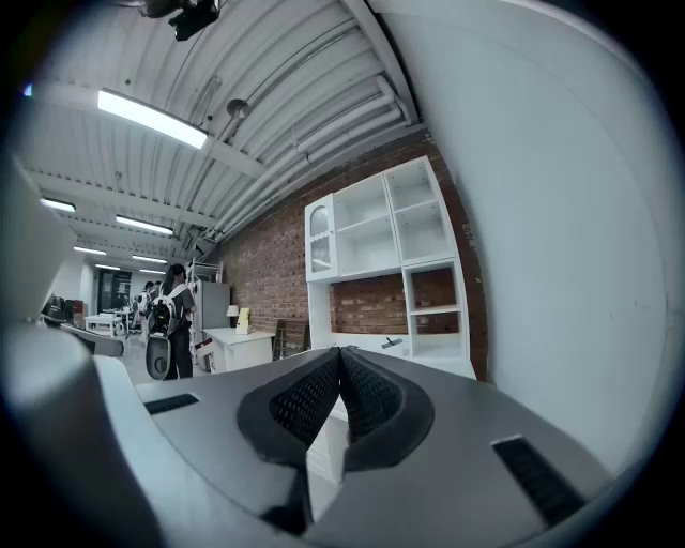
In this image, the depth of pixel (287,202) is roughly 207cm.
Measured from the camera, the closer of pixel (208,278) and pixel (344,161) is pixel (344,161).
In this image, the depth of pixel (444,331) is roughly 95cm.
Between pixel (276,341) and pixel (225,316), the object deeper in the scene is pixel (225,316).
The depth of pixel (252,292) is 228cm.
